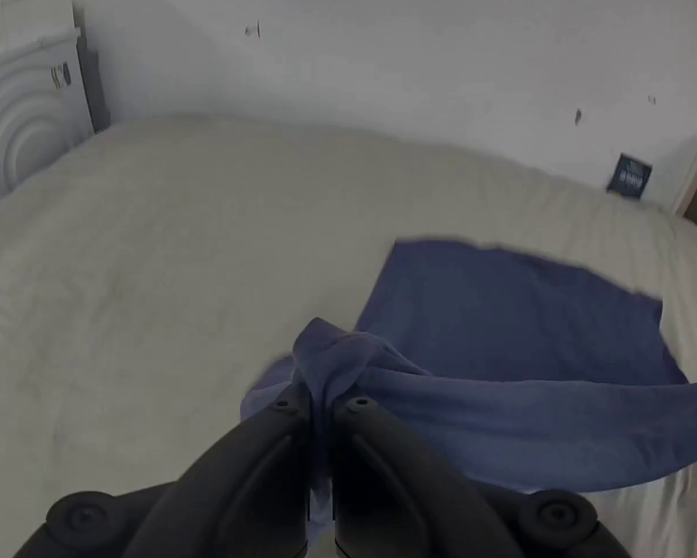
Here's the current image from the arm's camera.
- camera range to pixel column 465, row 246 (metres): 0.495
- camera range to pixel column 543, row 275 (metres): 0.450
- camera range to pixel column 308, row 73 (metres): 0.763
